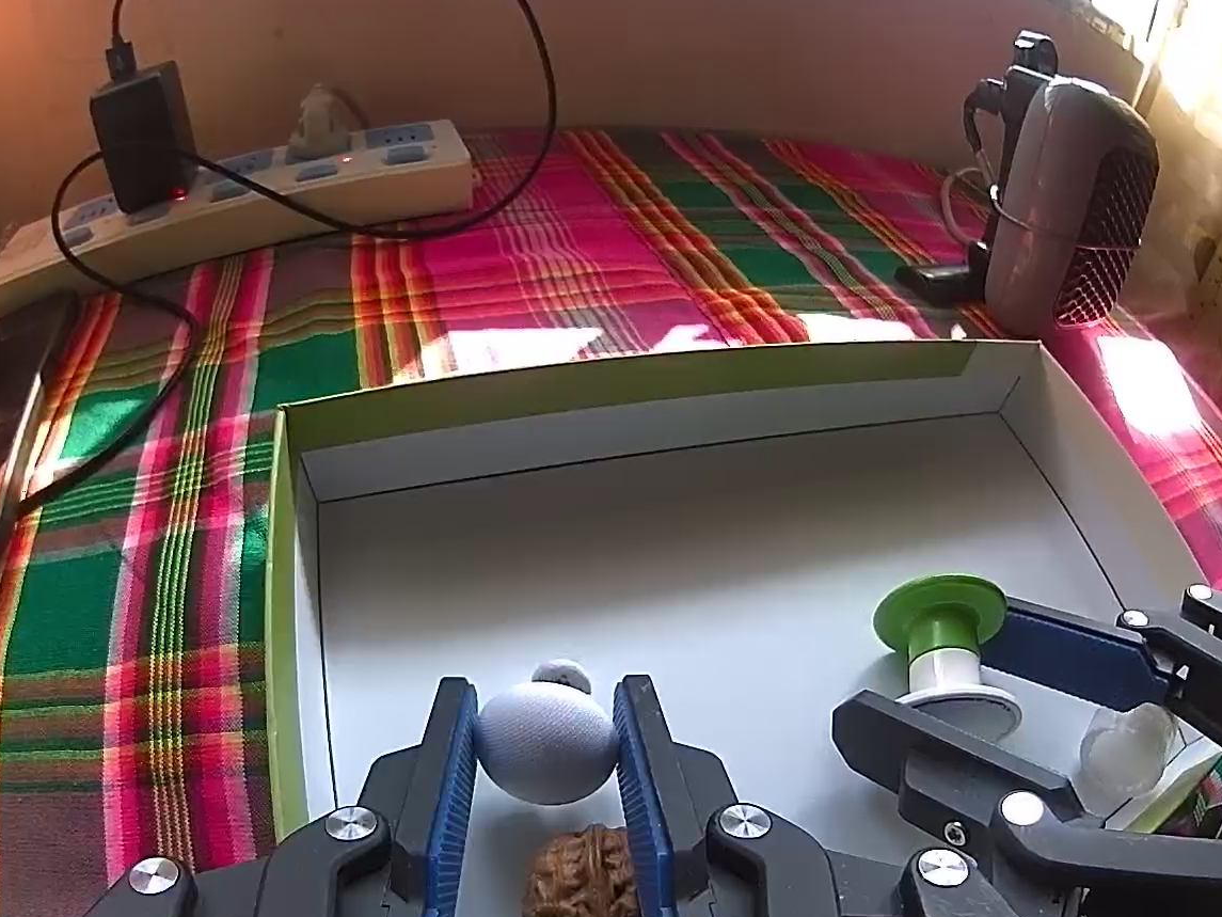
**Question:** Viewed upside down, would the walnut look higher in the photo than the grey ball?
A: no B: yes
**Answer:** B

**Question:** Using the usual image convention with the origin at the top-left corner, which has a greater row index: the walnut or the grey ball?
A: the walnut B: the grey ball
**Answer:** A

